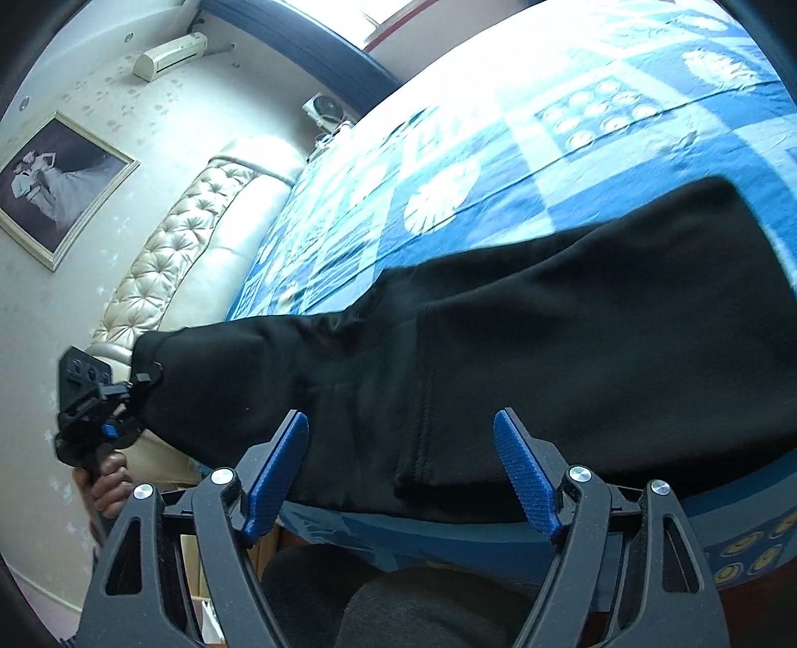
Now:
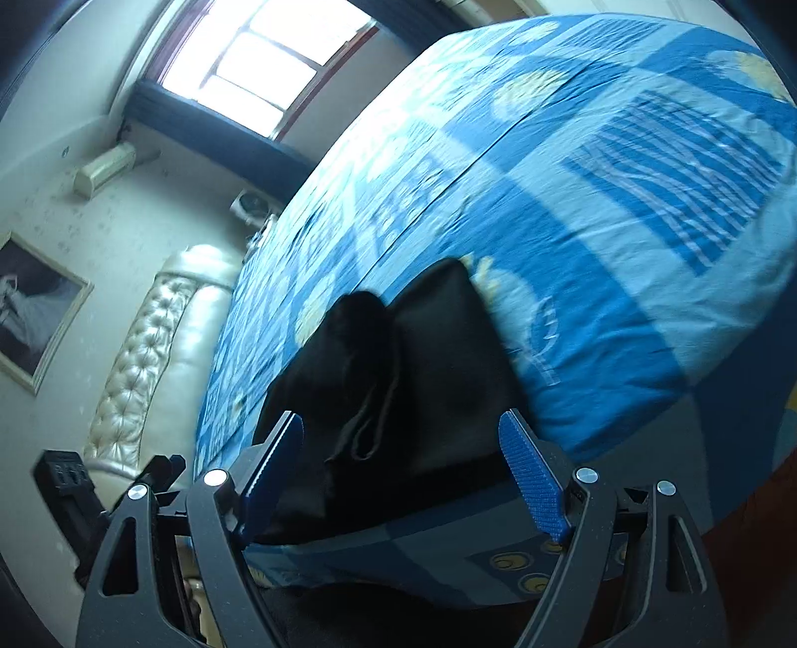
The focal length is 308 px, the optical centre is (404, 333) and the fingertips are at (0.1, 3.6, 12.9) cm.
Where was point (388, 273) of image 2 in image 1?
[590, 171]
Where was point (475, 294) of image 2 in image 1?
[758, 226]
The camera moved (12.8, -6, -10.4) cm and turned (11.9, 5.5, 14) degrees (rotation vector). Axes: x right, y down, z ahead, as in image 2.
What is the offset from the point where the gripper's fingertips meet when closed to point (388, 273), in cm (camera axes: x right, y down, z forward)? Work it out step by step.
Match in image 1: (590, 171)
Lens distortion: too large to triangulate
Depth ≈ 35.7 cm
Right of the camera ≈ -1.8 cm
Down from the camera ≈ -7.1 cm
Offset = (right, down, depth) - fingertips = (-1.8, -7.1, 35.7) - (0.1, 3.6, 12.9) = (-1.9, -10.7, 22.8) cm
Would the fingertips close on that exact spot? no
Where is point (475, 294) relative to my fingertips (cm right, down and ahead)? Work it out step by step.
Match in image 1: (758, 226)
Lens distortion: too large to triangulate
Depth ≈ 21.0 cm
Right of the camera ≈ 5.0 cm
Down from the camera ≈ -2.8 cm
Offset = (right, down, depth) - fingertips = (5.0, -2.8, 21.0) - (0.1, 3.6, 12.9) = (4.9, -6.4, 8.1) cm
Would the fingertips close on that exact spot? no
